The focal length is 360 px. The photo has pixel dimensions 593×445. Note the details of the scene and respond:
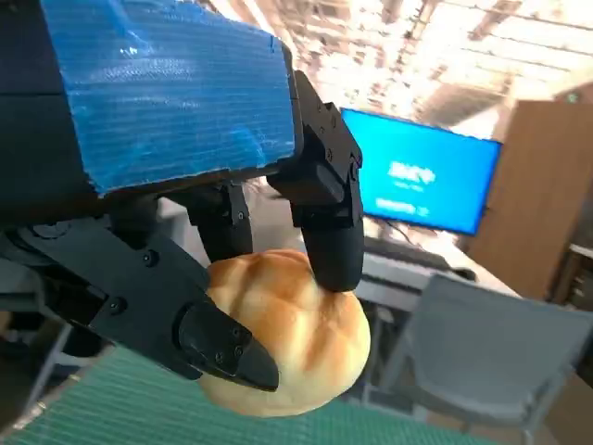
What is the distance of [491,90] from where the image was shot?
14.938 ft

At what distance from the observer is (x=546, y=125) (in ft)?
12.554

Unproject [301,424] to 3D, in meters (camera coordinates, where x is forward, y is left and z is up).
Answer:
(0.414, -0.007, -0.228)

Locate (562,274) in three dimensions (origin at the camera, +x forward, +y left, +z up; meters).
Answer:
(3.427, -2.547, -0.478)

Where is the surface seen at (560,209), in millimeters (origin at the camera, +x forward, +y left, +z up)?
(3548, -2609, 145)

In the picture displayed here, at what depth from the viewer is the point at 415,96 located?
4.918 meters

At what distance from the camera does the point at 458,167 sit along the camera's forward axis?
48.59 inches

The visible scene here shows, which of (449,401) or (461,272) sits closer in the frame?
(449,401)

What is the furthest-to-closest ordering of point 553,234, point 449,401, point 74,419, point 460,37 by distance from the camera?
1. point 460,37
2. point 553,234
3. point 449,401
4. point 74,419

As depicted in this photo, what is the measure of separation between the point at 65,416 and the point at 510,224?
4.445 metres

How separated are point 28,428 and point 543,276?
4247mm

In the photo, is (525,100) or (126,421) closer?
(126,421)

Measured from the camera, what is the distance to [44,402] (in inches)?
13.89

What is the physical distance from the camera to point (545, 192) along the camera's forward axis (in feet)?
12.128

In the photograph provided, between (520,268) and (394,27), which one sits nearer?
(520,268)

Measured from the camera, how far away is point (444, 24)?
4.264 m

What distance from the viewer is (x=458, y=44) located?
4.577m

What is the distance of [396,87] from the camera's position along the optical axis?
494.5 cm

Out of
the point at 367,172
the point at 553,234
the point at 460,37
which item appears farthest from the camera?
the point at 460,37

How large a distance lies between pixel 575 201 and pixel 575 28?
6.020 feet

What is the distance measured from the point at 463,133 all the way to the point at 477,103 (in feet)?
13.260

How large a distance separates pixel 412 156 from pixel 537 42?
4135mm

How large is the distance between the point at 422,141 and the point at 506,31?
397.3 centimetres
